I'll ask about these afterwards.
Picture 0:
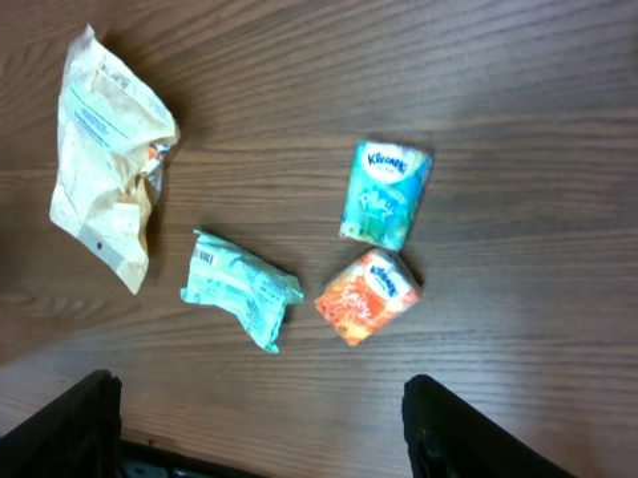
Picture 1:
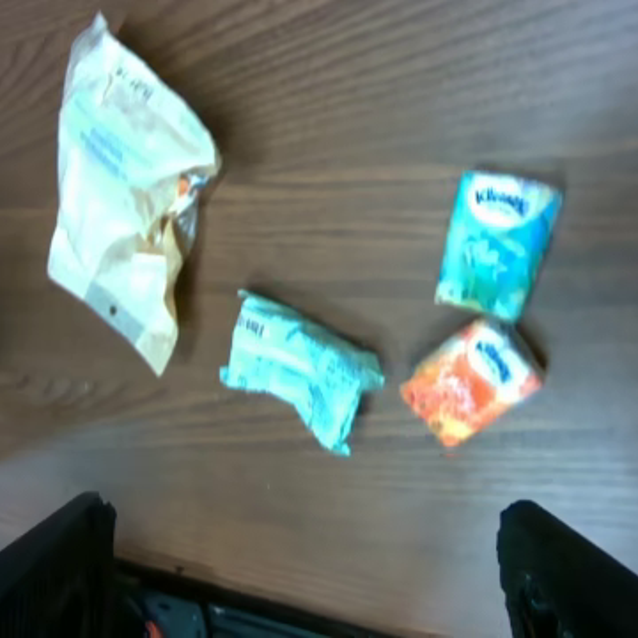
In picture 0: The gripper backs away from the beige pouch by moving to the right.
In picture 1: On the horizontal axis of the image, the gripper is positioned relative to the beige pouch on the right.
